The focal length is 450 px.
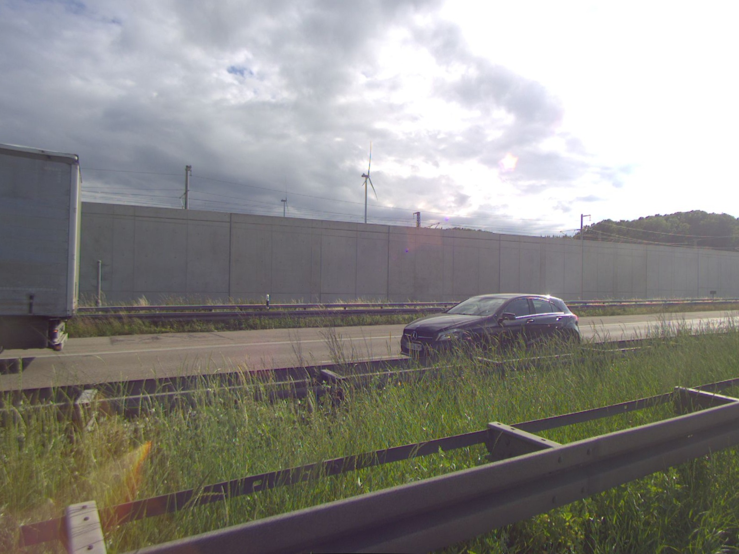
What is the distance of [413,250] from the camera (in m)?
30.2

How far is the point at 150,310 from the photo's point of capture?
9.21 meters

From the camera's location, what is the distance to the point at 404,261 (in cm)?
2990

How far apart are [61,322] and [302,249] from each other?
1683 cm

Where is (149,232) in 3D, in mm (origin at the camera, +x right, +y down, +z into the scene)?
(-4481, -865, 9185)

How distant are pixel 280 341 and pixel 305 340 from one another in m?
0.71

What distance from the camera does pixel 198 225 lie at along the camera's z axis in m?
23.2

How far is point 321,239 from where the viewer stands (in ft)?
87.7

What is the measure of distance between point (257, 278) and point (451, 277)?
13.9 m

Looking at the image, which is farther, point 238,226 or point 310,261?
point 310,261

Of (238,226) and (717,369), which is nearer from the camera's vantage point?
(717,369)

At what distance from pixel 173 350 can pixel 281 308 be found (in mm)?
8847

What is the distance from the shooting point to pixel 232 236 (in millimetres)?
23997

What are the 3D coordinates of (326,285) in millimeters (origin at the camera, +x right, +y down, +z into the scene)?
(-2572, 465, 26873)

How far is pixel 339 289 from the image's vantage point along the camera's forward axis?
27332 mm

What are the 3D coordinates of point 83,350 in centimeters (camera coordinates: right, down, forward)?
(-668, 165, 1050)

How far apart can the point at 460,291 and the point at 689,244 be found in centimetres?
3307

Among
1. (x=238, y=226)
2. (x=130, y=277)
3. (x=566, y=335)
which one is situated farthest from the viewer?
(x=238, y=226)

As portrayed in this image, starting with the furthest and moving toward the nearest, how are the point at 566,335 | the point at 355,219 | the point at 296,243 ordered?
the point at 355,219, the point at 296,243, the point at 566,335

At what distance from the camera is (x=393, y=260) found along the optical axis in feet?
96.4

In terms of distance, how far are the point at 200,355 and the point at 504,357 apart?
22.7ft

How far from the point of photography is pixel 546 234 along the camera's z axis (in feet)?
122
